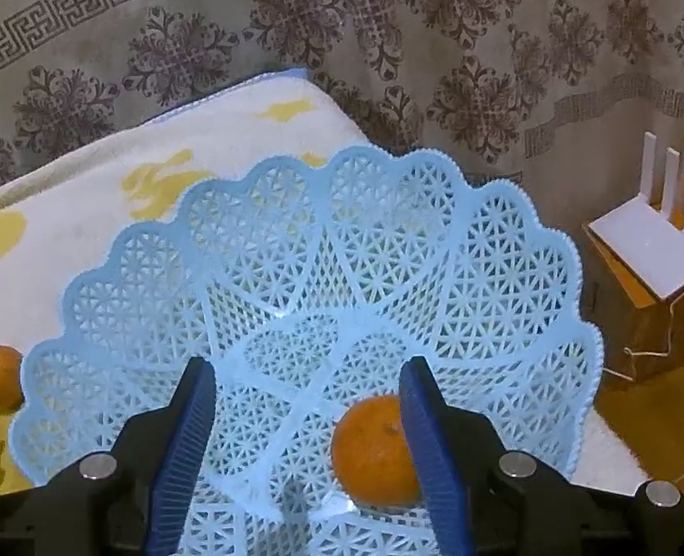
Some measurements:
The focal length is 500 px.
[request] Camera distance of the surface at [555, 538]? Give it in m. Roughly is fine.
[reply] about 0.06 m
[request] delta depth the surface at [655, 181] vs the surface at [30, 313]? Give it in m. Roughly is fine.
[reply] about 0.51 m
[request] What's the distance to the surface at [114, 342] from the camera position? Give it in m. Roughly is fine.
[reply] about 0.22 m
